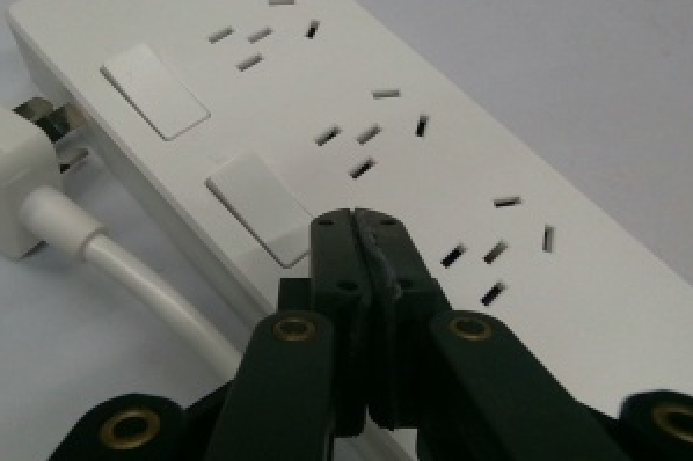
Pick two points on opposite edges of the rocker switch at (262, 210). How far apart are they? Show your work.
Actual size ≈ 1.4 cm
Opposite edges: (246, 226), (287, 188)
Size in the image = √((287 - 246)² + (226 - 188)²) = 56 px
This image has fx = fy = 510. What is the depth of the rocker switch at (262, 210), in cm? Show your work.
Depth = focal length × actual size / size in the image = 510 × 1.4 / 56 = 12.8 cm
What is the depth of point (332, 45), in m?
0.142
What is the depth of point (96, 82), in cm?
12.7
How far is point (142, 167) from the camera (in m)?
0.119
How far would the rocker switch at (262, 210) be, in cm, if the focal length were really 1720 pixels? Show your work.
Depth = focal length × actual size / size in the image = 1720 × 1.4 / 56 = 43.0 cm
